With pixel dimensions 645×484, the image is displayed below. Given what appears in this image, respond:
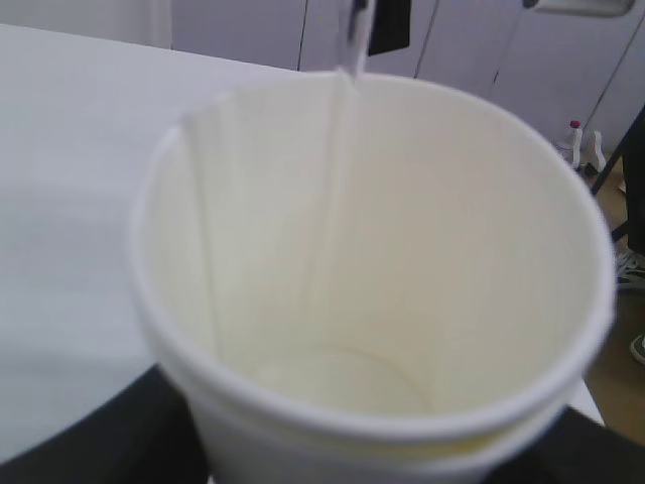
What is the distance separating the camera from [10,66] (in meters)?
0.353

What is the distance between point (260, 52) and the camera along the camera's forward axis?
46.78 inches

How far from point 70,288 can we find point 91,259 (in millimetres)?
19

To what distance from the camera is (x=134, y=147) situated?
0.305 meters

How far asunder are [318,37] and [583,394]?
3.606ft

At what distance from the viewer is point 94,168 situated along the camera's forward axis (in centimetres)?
28.1

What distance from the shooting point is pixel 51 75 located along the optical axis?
0.354m

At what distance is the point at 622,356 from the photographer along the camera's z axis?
1131mm

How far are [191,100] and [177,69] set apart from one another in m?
0.053

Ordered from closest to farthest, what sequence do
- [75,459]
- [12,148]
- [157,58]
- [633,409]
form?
[75,459], [12,148], [157,58], [633,409]

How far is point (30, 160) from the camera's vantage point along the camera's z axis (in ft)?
0.906

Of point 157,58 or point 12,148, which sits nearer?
point 12,148

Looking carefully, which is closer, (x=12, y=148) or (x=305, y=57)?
(x=12, y=148)

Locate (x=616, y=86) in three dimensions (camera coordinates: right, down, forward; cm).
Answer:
(89.6, -42.5, 152.8)

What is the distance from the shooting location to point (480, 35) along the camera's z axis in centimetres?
134.1

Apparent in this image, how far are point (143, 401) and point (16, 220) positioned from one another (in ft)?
0.681

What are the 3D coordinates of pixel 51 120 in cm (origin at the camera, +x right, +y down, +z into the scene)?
(-16.8, -6.5, 31.1)
